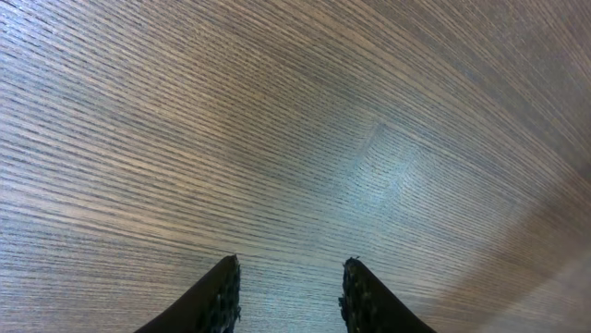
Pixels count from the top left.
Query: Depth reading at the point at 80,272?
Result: 0.131 m
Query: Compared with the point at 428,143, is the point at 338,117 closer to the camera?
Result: Yes
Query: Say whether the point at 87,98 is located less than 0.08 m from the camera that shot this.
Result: No
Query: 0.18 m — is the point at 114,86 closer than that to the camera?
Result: Yes
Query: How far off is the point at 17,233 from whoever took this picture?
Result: 0.117 m
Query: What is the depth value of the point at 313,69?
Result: 0.142 m
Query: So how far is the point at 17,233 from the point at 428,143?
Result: 0.209 m
